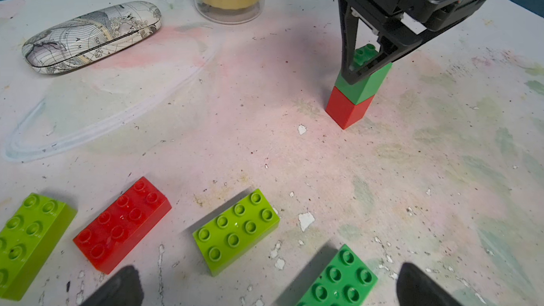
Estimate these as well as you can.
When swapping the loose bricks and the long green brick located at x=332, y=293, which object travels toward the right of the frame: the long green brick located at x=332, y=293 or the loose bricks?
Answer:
the loose bricks
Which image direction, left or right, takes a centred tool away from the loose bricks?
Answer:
right
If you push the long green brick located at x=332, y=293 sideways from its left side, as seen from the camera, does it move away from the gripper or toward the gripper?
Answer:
away from the gripper
